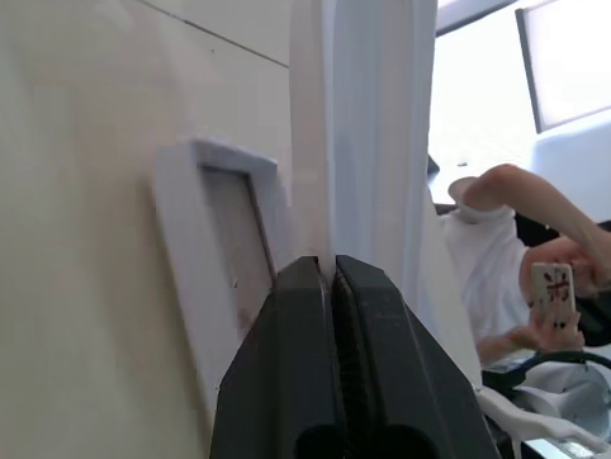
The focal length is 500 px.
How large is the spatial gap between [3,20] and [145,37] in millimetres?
80

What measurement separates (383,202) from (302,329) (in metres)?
0.083

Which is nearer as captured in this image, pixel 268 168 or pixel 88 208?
pixel 88 208

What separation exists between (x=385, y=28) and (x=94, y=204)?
120mm

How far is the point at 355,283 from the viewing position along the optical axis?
80 mm

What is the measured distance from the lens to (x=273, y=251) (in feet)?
0.931

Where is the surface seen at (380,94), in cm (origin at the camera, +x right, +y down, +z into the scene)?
(2.1, -3.8, 14.0)

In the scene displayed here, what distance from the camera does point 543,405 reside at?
0.269 m

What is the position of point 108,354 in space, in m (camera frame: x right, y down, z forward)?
(-0.069, 0.044, 0.170)

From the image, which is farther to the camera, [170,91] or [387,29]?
[170,91]

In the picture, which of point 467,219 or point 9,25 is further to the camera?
point 467,219

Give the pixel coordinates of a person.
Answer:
(530, 254)

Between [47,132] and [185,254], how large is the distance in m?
0.072

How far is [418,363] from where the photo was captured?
6.6cm

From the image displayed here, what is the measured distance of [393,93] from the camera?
0.459ft

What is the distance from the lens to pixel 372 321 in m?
0.071

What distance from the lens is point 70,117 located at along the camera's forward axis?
0.185 metres

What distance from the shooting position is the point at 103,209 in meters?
0.186
